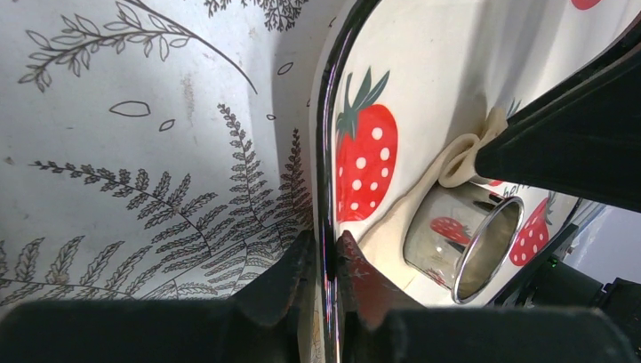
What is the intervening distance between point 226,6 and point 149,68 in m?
0.02

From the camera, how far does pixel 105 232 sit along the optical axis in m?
0.10

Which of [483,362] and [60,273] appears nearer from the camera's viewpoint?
[483,362]

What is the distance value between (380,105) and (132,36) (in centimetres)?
8.4

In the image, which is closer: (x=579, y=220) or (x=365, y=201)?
(x=365, y=201)

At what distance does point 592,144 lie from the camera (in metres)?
0.15

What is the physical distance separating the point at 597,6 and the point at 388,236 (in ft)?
0.68

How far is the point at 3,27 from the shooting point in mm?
70

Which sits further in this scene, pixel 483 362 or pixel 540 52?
pixel 540 52

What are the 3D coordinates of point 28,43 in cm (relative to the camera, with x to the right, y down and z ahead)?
(-5.5, -2.6, 7.3)

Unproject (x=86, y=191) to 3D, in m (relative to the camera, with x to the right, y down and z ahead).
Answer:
(-0.055, 0.002, 0.091)

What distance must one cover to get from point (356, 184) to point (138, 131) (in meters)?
0.08

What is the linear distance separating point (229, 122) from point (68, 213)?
4.5 centimetres

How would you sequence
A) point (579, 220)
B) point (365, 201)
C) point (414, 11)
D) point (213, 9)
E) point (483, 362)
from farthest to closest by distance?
1. point (579, 220)
2. point (365, 201)
3. point (414, 11)
4. point (213, 9)
5. point (483, 362)

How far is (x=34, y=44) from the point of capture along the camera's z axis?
0.07m

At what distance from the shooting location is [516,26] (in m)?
0.18

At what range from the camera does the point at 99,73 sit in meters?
0.08

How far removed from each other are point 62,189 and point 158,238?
0.03 m

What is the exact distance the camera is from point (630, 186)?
14.1cm

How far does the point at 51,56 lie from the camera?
76 mm

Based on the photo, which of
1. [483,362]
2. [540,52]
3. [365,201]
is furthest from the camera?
[540,52]

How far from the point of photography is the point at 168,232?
0.360 ft

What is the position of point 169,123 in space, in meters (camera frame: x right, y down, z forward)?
(-0.038, -0.015, 0.097)
